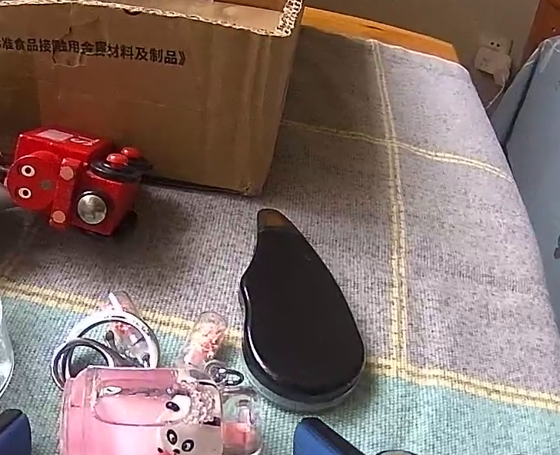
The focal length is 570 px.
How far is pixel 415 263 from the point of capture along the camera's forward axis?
0.242 metres

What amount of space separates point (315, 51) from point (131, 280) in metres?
0.258

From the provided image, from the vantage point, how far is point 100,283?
0.200 meters

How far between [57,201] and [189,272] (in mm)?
56

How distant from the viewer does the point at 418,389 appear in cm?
19.1

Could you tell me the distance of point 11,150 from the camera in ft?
0.778

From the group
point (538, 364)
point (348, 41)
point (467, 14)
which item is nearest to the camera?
point (538, 364)

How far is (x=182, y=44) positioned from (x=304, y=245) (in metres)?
0.088

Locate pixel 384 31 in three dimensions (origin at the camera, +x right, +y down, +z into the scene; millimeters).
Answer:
(94, -168, 470)

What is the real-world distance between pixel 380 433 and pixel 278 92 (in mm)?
128

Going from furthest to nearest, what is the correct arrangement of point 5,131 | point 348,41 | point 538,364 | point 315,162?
point 348,41
point 315,162
point 5,131
point 538,364

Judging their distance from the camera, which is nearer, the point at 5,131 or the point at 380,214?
the point at 5,131

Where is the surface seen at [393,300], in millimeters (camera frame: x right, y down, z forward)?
(45, 27, 221)

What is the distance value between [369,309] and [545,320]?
0.085 meters

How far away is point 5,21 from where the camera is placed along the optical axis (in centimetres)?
19.8

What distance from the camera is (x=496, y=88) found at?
1.363 meters

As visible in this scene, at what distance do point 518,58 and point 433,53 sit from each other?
1.047 metres

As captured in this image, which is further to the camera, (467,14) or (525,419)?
(467,14)

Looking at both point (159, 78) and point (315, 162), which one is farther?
point (315, 162)

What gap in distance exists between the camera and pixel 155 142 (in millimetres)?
230

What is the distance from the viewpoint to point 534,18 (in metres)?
1.263

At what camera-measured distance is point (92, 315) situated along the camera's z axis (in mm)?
179

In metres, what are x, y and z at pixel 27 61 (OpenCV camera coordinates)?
(-0.099, -0.070, 0.209)
